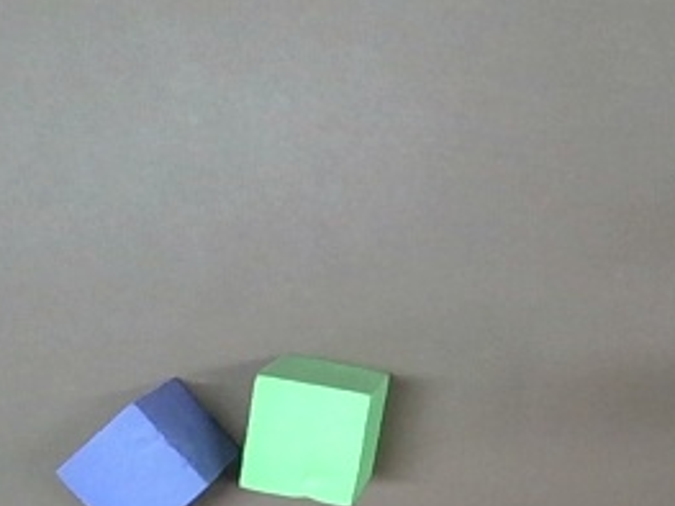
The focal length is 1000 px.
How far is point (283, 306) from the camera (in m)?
0.556
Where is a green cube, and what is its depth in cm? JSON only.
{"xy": [316, 409], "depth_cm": 50.1}
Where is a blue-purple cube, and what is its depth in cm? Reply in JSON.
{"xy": [157, 455], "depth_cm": 51.4}
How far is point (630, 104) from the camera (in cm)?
52.1
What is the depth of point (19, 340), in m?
0.574
